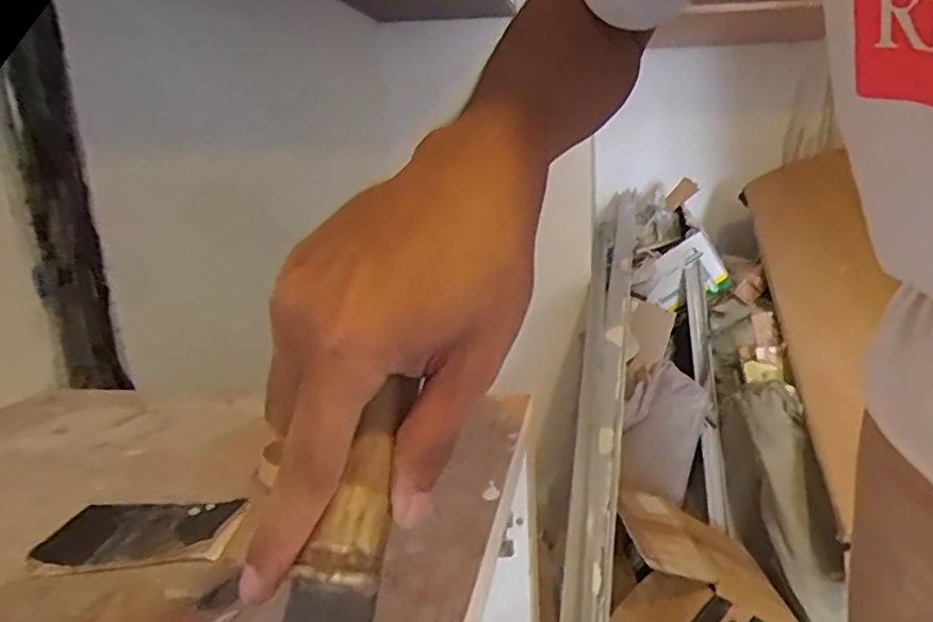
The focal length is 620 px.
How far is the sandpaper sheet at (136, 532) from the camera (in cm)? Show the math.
Opposite edges: (30, 550), (236, 531)
Real size: about 14.0 cm
Size in pixels = sqrt((236 - 30)^2 + (550 - 531)^2) = 207 px
Depth = focal length * real size / size in pixels = 620 * 14.0 / 207 = 41.9 cm
